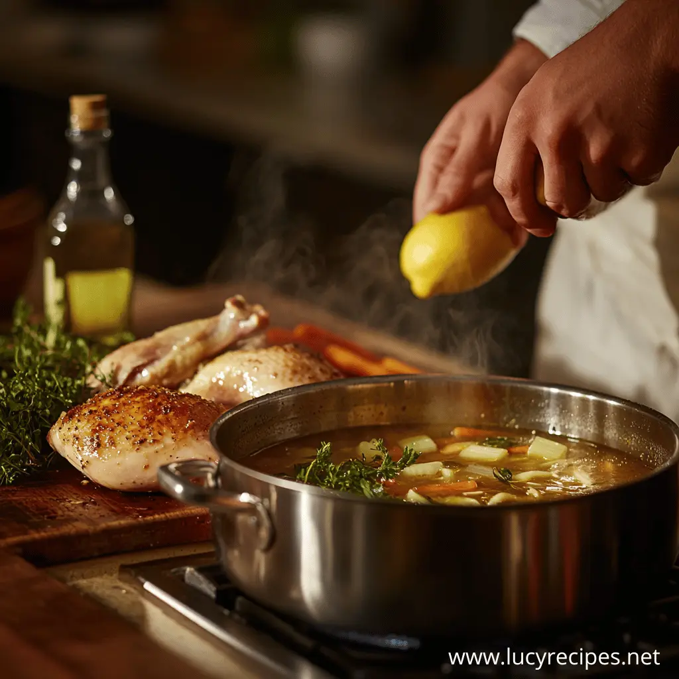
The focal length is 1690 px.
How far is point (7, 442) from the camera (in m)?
1.085
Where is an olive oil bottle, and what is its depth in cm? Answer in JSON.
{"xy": [89, 235], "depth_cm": 140.1}
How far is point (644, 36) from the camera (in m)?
0.934
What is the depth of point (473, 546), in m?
0.838
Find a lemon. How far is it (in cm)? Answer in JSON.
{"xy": [454, 252], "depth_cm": 109.9}
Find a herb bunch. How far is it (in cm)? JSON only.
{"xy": [354, 470], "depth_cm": 96.1}
